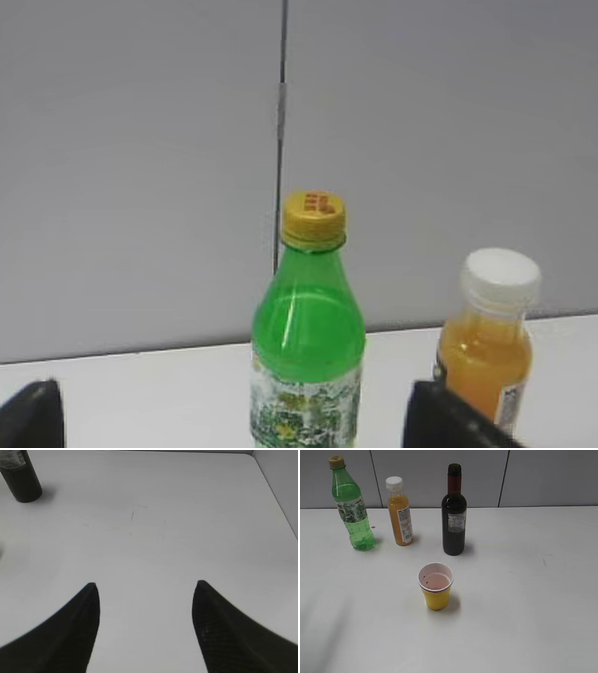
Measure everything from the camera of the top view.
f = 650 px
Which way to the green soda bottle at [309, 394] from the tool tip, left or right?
Right!
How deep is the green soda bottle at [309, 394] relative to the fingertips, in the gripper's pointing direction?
Estimated 19.7 centimetres.
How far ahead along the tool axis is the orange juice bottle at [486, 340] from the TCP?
24.1 centimetres more.
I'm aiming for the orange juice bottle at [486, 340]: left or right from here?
I'd say right.
